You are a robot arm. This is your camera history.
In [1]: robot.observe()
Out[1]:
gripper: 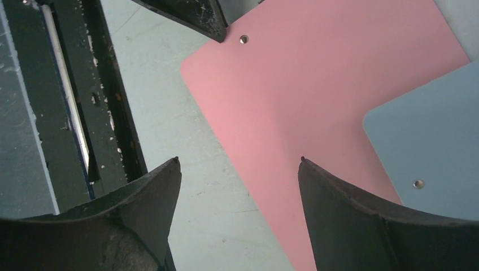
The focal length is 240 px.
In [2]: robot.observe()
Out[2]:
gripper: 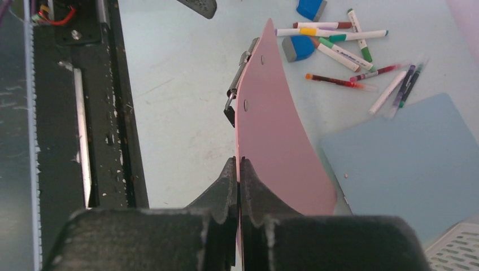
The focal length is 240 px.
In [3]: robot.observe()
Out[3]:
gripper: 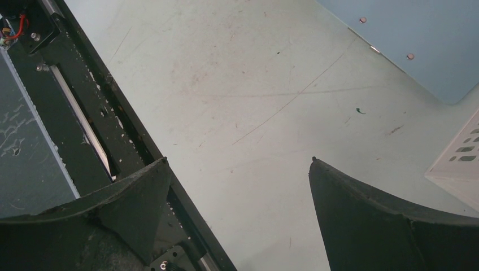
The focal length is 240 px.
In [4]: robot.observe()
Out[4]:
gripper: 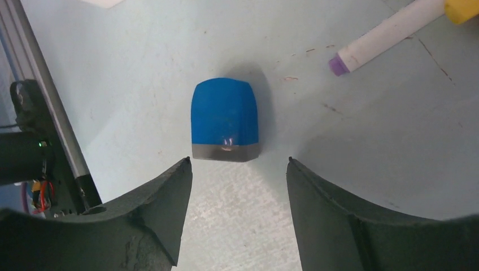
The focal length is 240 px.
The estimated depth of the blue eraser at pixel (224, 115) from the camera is 15.0 cm.
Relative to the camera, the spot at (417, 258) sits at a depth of 4.5 cm.
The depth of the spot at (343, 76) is 13.2 cm.
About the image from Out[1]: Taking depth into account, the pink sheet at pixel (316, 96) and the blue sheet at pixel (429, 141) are 9.9 cm apart.
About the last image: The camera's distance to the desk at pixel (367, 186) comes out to 13.1 cm.
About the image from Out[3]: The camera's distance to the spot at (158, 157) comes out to 36.3 cm.
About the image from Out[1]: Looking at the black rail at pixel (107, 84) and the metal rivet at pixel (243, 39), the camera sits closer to the metal rivet.
